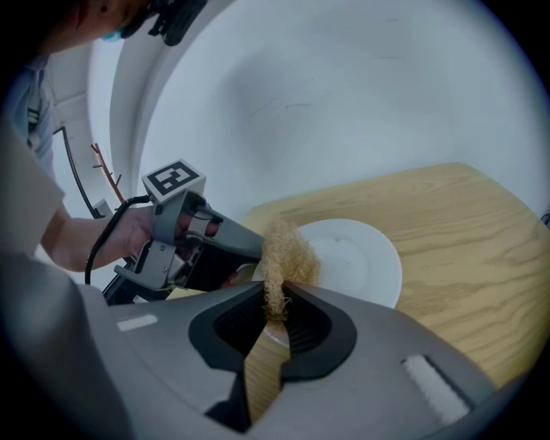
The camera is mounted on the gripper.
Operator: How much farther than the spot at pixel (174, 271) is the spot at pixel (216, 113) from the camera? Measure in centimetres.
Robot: 18.3 centimeters
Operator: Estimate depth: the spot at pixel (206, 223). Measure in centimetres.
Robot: 13.7 centimeters
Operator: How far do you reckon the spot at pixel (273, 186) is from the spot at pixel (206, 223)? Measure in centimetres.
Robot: 26.0 centimeters
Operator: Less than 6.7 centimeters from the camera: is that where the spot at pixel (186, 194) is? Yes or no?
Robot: no
